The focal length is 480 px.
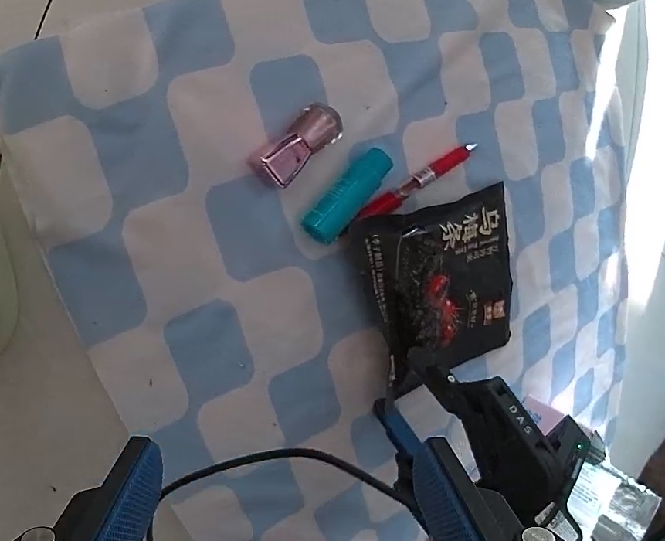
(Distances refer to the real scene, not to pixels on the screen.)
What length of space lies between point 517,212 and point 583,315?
18.0cm

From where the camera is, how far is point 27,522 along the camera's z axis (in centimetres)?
22.8

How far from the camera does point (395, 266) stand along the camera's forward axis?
308 mm

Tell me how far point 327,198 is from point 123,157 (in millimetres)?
119

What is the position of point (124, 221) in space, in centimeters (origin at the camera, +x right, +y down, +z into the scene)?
(-10.8, -2.8, 23.4)

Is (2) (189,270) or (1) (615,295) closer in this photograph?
(2) (189,270)

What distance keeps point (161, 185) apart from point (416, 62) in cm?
19.0

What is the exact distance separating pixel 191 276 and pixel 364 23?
0.637 feet

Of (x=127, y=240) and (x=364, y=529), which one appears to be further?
(x=364, y=529)

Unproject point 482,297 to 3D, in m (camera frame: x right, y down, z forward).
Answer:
(0.121, 0.020, 0.371)

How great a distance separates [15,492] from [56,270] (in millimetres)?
146

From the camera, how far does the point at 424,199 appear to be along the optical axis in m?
0.327

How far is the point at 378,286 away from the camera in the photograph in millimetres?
303

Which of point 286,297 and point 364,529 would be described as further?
point 364,529

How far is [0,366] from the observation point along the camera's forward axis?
0.211 m

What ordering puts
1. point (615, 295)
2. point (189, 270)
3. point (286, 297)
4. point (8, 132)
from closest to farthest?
point (8, 132) < point (189, 270) < point (286, 297) < point (615, 295)

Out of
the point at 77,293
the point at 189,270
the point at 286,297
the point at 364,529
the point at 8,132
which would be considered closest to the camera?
the point at 8,132

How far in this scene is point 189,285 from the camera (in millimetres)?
258

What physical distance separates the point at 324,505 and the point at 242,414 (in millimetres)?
115

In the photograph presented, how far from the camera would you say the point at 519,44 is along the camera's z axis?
353 millimetres

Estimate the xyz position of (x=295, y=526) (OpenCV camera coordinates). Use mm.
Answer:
(-26, 197, 330)

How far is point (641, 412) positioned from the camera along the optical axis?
66.0 centimetres

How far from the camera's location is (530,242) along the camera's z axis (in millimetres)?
398
